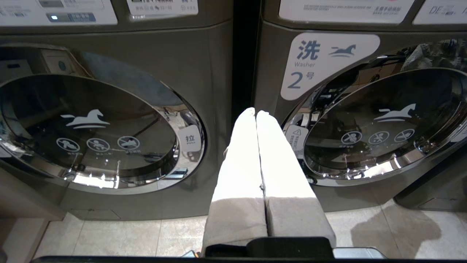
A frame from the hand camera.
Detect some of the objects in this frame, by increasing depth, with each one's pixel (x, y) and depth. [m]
- gray washing machine: [368, 97], 0.524 m
- gray washing machine: [116, 110], 0.525 m

